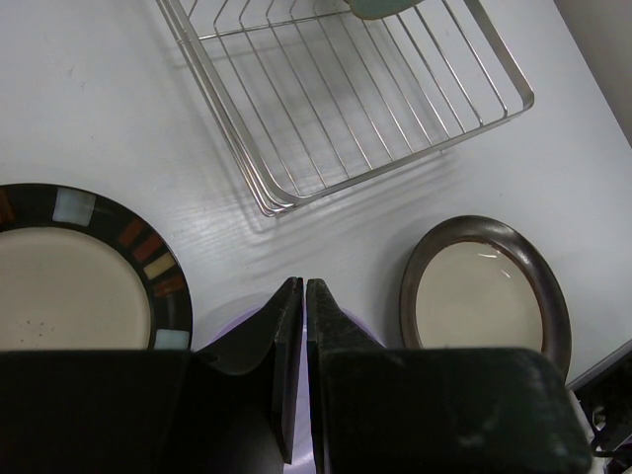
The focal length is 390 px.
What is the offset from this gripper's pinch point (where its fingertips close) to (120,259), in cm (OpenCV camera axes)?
(-15.5, -0.3, 16.3)

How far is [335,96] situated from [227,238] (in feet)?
0.69

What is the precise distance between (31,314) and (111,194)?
113 mm

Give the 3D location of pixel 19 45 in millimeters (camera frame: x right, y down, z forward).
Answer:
(-266, -175, 341)

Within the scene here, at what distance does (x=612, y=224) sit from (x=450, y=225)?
1.033 feet

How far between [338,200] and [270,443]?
0.34 metres

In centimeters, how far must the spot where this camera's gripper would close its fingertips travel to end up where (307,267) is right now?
22.9

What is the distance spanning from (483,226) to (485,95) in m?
0.22

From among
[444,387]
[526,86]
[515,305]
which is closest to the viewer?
[444,387]

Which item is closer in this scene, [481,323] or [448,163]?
[481,323]

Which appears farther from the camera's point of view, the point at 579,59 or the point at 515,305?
the point at 579,59

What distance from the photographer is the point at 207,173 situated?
1.209 ft

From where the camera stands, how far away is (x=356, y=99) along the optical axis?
452 millimetres

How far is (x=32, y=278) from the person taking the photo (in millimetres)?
293

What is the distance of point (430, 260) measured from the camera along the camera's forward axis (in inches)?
15.88

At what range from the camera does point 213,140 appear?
37.9cm

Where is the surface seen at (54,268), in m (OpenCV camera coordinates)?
(-0.206, 0.020, 0.299)

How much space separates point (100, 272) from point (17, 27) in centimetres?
23.9

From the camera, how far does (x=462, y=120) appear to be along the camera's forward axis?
500 millimetres

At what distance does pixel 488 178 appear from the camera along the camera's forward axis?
19.34 inches

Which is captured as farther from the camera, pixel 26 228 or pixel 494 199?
pixel 494 199

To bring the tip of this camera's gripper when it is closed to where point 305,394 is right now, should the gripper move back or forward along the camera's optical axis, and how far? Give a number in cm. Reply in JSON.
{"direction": "forward", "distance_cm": 19.1}

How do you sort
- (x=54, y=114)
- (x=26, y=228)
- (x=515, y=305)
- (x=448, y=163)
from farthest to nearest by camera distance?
(x=448, y=163)
(x=515, y=305)
(x=54, y=114)
(x=26, y=228)

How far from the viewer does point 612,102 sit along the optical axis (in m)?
0.65

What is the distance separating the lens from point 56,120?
1.098ft

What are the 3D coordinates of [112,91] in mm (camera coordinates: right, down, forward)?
(-193, -141, 357)

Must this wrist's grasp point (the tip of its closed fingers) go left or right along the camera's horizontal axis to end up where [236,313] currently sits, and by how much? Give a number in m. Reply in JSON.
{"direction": "left", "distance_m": 0.068}
